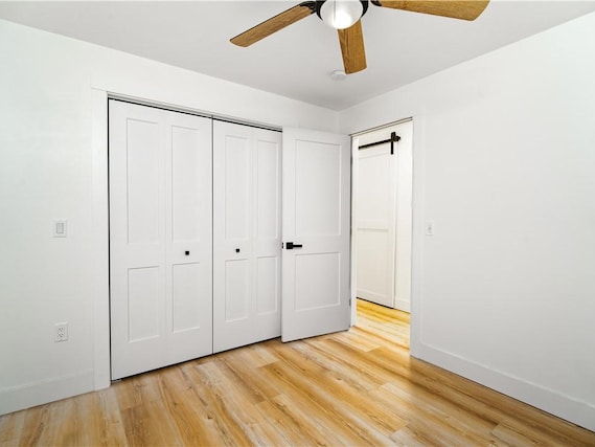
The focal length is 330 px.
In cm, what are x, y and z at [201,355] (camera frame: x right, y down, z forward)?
(-81, 111, 278)

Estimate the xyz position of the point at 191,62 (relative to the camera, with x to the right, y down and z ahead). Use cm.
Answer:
(-80, -121, 249)

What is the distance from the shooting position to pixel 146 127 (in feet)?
8.20

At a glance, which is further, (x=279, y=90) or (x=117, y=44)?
(x=279, y=90)

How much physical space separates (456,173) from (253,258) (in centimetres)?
187

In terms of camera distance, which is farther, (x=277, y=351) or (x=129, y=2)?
(x=277, y=351)

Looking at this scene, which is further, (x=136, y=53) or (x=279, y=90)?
(x=279, y=90)

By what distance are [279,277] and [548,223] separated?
2.19m

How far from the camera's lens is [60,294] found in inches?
85.2

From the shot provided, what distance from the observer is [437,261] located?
2668 millimetres

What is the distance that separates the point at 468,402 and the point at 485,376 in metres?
0.33

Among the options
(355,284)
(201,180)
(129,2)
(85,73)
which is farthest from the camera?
(355,284)

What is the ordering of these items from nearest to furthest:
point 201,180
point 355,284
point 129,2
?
1. point 129,2
2. point 201,180
3. point 355,284

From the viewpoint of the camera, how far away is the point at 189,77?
263 cm

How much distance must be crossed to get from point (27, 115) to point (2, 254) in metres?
0.86

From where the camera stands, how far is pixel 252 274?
10.1ft

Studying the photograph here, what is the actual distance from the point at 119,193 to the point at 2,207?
643mm

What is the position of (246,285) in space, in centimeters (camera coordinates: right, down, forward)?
(-47, 57, 305)

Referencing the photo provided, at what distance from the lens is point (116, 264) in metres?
2.40

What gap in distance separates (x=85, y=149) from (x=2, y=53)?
66cm

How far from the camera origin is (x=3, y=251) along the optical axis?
2.00 metres

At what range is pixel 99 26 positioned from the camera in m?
2.04

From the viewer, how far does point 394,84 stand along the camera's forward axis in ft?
9.42
